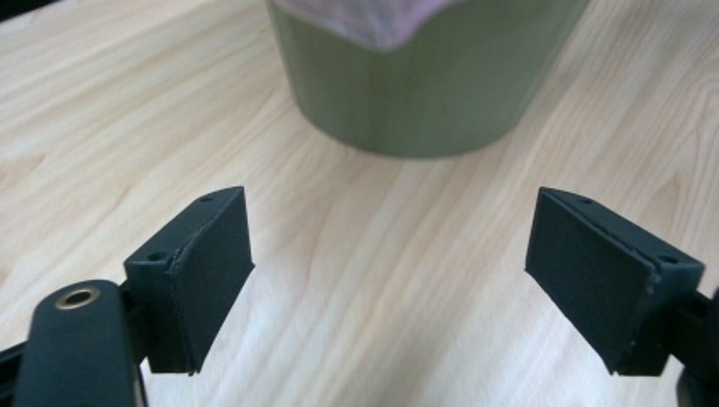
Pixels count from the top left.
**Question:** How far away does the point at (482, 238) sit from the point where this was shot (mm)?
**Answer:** 182

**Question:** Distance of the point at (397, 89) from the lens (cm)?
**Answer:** 17.8

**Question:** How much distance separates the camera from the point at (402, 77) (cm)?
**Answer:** 17.3

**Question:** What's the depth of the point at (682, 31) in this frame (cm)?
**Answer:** 29.9

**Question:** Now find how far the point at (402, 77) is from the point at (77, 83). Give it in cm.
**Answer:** 23.5

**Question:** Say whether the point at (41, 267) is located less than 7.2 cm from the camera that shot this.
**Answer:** no

